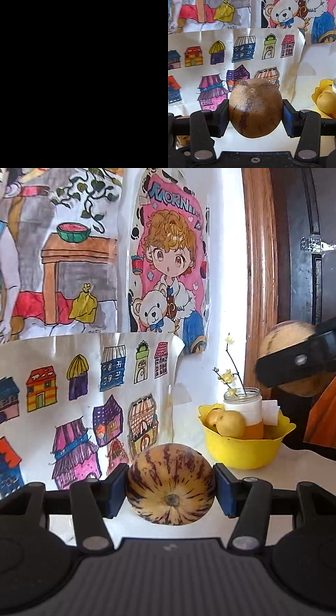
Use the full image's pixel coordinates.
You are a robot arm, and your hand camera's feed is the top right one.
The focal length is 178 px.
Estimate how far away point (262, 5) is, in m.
0.38
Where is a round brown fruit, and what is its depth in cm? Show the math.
Location: (255, 107)
Edge pixels: (228, 108), (282, 107)
Apparent size = √((282 - 228)² + (108 - 107)²) = 54 px
True size ≈ 3.7 cm
Depth = focal length × true size / apparent size = 178 × 3.7 / 54 = 12.2 cm
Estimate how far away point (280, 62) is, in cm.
45.6
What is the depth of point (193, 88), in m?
0.40
